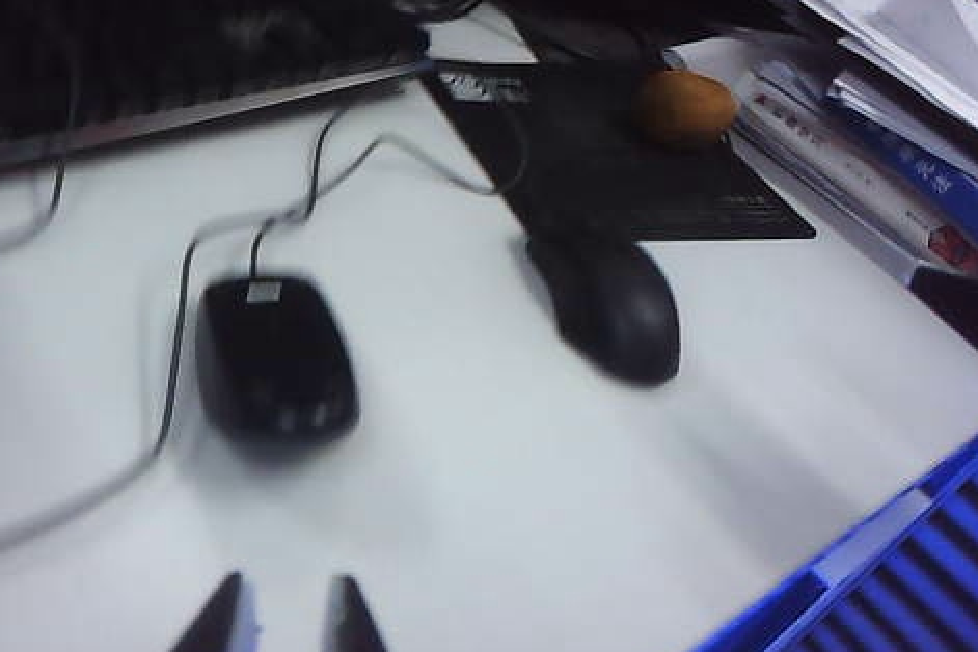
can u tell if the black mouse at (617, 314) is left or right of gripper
Confirmed: right.
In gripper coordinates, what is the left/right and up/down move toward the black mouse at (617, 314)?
Move the gripper 123 millimetres right and 194 millimetres down.
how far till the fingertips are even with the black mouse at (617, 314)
Around 324 millimetres forward.
